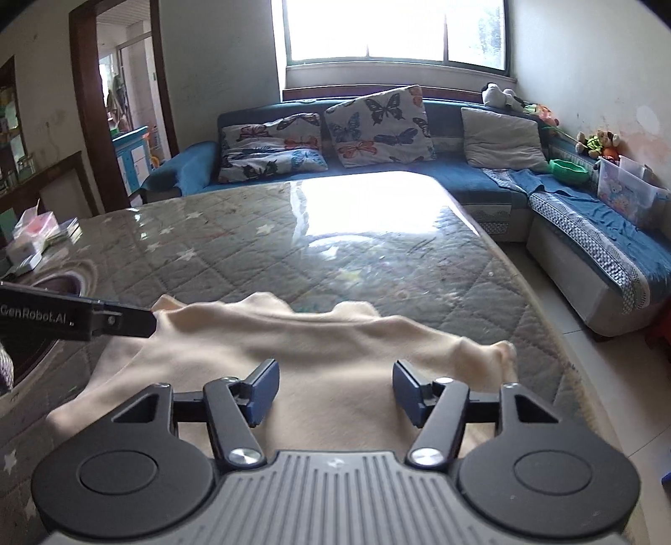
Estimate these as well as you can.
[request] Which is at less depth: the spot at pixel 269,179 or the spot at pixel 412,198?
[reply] spot at pixel 412,198
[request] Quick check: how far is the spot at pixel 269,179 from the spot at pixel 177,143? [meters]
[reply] 1.00
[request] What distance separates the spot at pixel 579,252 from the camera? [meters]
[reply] 1.01
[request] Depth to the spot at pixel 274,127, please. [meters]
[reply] 1.65
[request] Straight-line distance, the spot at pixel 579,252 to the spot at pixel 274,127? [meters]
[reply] 1.74
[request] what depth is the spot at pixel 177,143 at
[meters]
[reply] 1.85
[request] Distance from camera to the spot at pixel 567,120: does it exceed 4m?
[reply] No
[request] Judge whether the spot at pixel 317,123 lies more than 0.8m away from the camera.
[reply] Yes
